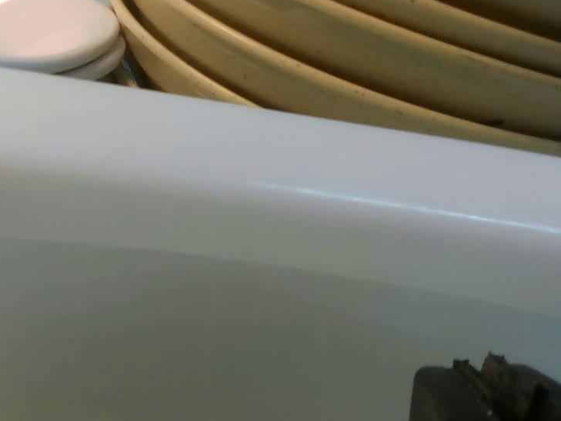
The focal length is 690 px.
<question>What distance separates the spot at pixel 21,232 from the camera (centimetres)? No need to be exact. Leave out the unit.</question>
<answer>14</answer>
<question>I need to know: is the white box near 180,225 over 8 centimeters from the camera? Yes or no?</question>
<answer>yes</answer>
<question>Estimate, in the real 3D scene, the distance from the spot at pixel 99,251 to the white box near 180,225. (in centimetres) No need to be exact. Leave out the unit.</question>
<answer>2</answer>
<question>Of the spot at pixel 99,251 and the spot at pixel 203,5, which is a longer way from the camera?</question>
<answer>spot at pixel 203,5</answer>
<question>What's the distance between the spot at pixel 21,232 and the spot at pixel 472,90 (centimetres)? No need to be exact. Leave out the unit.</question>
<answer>13</answer>
